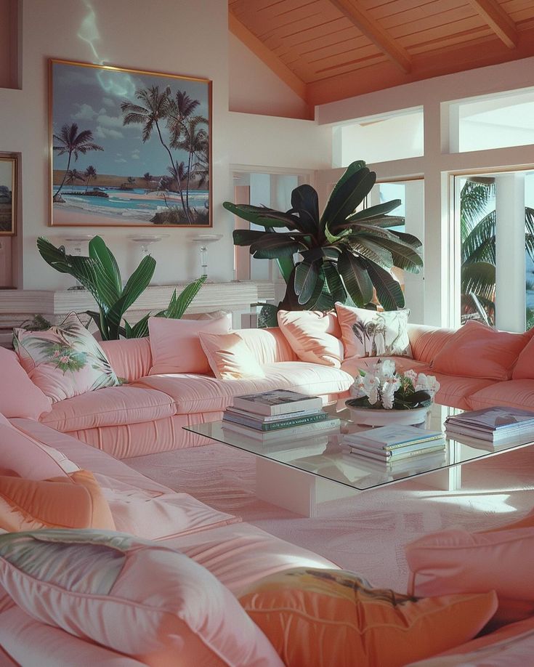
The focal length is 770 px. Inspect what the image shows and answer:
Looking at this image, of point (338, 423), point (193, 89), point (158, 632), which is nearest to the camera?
point (158, 632)

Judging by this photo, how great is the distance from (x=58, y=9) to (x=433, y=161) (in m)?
3.43

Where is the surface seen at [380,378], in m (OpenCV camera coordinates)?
(0.54, 0.21, 3.66)

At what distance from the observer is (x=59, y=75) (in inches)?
254

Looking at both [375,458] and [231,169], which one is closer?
[375,458]

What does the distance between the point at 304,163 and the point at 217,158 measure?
42.0 inches

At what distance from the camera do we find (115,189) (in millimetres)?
6820

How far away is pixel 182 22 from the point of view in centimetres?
708

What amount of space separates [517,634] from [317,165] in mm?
7259

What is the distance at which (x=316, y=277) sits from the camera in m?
6.39

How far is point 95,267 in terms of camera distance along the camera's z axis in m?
5.87

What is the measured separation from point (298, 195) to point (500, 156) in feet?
5.61

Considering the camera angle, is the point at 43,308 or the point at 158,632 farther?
the point at 43,308

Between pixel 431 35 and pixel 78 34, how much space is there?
3030 mm

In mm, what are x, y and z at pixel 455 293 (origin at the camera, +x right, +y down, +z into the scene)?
(1695, -355, 6945)

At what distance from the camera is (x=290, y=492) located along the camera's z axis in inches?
146

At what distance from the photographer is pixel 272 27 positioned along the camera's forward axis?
24.6 ft

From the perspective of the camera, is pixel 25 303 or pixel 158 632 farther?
pixel 25 303

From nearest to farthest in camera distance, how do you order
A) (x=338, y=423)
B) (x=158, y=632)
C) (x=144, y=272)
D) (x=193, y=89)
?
(x=158, y=632) → (x=338, y=423) → (x=144, y=272) → (x=193, y=89)

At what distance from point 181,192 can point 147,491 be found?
4.80 meters

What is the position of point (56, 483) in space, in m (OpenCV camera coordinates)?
(-0.49, 0.35, 1.80)

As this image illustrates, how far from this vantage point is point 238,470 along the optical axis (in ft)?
14.5

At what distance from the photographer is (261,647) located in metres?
1.12
